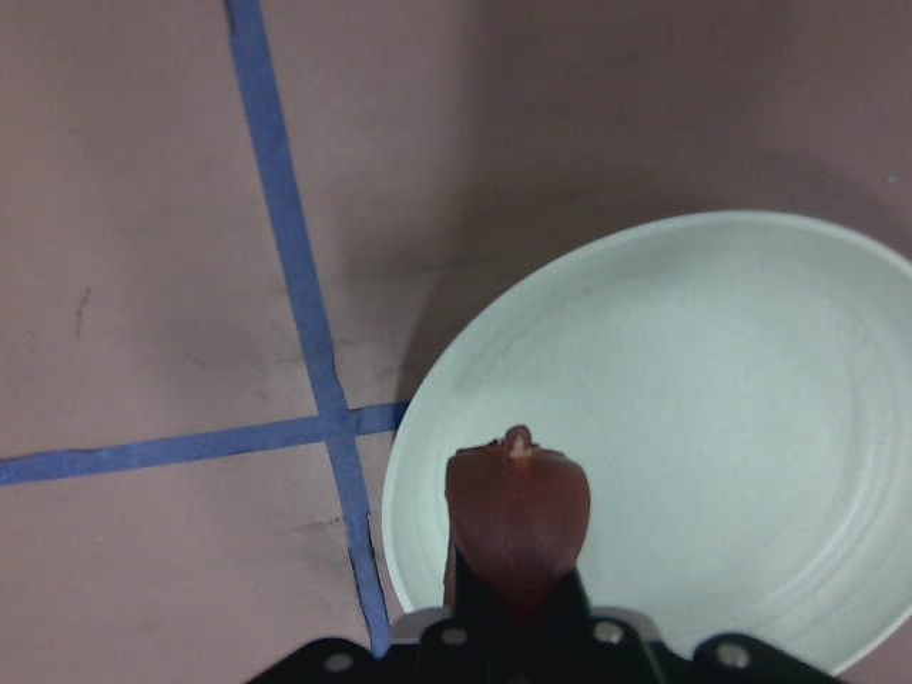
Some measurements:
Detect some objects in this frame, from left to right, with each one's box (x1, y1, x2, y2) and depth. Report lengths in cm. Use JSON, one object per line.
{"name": "blue tape", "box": [0, 418, 323, 486], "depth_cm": 22.5}
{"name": "blue tape", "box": [228, 0, 389, 653], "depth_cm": 18.2}
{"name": "blue tape", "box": [349, 402, 409, 435], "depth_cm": 22.4}
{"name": "white plate", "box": [383, 212, 912, 671], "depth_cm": 22.4}

